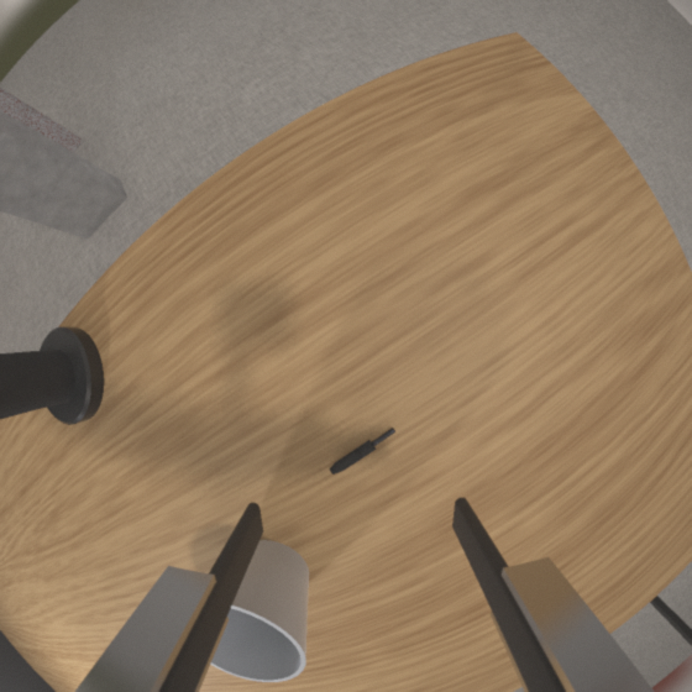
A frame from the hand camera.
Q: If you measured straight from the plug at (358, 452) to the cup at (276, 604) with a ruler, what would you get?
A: 11.5 centimeters
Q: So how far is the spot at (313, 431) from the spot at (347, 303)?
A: 9.1 centimeters
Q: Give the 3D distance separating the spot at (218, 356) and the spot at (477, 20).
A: 196.8 centimeters
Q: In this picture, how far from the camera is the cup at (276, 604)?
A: 15.6 centimeters
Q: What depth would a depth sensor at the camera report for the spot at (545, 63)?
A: 20.1 centimeters
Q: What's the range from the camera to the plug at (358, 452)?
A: 21.6 centimeters
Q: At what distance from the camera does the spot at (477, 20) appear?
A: 101.8 centimeters
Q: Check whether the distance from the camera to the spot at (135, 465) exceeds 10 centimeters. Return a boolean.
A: true
